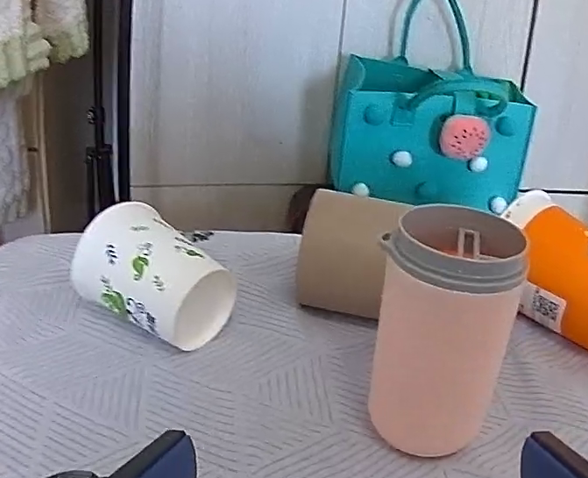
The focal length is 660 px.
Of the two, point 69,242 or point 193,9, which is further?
point 193,9

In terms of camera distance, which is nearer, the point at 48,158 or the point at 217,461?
the point at 217,461

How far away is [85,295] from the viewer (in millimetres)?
383

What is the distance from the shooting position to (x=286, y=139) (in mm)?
1113

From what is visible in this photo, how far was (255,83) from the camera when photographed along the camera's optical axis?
1.06 metres

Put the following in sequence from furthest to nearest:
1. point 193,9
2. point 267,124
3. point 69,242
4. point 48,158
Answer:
1. point 48,158
2. point 267,124
3. point 193,9
4. point 69,242

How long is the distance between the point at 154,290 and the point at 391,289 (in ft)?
0.46

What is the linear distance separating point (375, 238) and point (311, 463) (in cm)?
14.7

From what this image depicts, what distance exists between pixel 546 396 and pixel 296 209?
75.6cm

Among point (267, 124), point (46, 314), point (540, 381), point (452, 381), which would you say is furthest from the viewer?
point (267, 124)

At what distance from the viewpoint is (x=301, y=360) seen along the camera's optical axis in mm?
372

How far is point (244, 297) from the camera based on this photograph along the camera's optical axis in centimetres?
42.9

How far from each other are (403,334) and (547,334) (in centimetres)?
18.9

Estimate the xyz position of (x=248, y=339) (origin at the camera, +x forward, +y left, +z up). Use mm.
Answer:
(389, 28, -60)

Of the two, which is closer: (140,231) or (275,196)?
(140,231)

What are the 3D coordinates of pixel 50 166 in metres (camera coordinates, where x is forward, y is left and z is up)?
(1.207, 0.474, 0.146)

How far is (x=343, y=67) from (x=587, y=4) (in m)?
0.49

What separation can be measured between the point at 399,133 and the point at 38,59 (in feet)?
1.66

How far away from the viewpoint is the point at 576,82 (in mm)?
1155

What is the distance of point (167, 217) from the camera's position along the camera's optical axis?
1132 millimetres

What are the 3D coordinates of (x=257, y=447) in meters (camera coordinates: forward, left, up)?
(0.306, 0.019, -0.100)

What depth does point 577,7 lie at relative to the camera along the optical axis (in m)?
1.09

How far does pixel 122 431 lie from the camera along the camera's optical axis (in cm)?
30.8
